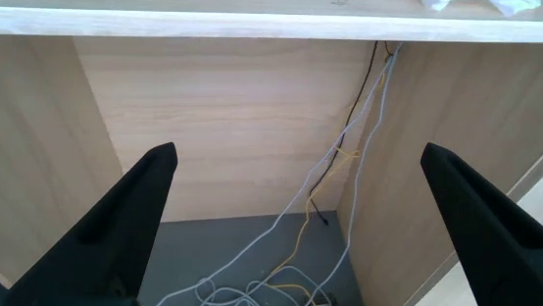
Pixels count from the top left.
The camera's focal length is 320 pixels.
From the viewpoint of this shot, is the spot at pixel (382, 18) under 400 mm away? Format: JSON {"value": true}
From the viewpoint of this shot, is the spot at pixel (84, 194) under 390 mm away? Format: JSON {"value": false}
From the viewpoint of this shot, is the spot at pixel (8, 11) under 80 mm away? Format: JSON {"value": false}
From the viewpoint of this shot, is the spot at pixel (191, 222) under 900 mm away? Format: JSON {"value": false}
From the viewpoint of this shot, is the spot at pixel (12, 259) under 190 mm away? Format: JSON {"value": false}
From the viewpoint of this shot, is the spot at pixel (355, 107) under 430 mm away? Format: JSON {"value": false}
